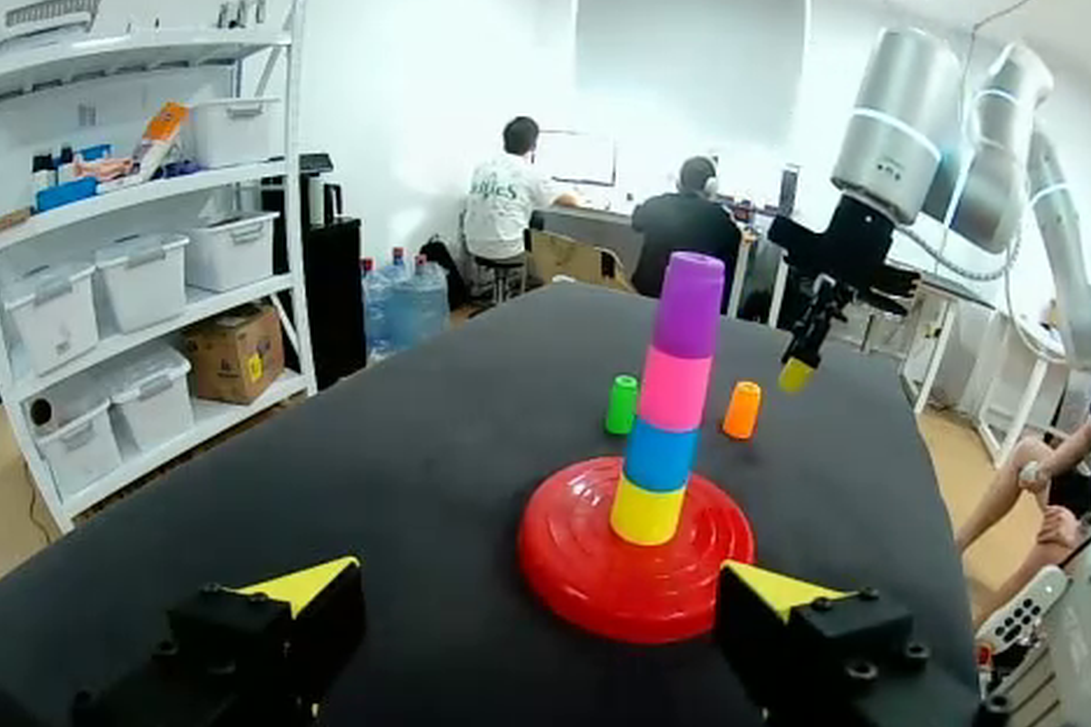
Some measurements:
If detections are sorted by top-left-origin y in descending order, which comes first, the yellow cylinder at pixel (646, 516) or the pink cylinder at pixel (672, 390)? The yellow cylinder
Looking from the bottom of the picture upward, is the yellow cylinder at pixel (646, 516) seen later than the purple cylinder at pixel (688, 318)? No
